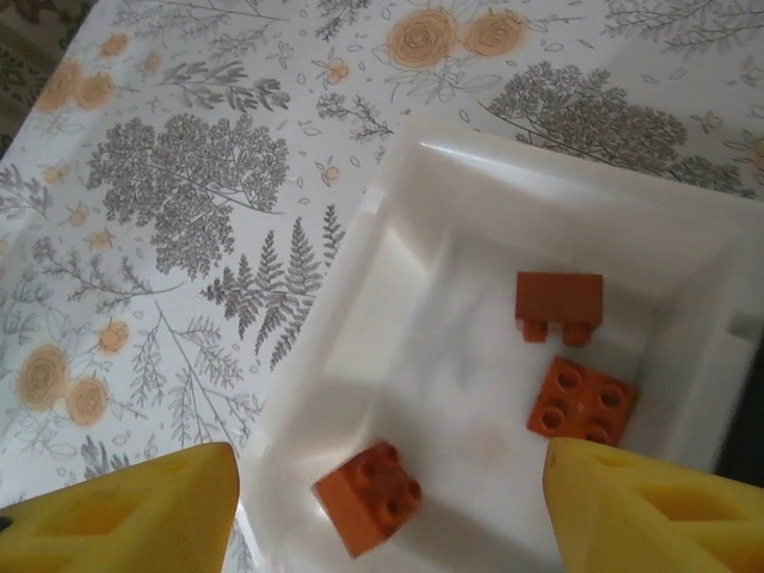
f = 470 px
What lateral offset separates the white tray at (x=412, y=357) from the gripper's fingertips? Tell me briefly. Probably 12 mm to the right.
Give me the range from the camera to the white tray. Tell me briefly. Close to 219 mm.
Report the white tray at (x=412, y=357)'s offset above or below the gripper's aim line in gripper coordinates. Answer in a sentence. It's 51 mm down in the gripper's frame.
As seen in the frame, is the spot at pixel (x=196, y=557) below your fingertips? Yes.
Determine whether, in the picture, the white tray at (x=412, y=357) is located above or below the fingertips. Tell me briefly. The white tray at (x=412, y=357) appears above the fingertips in the picture.
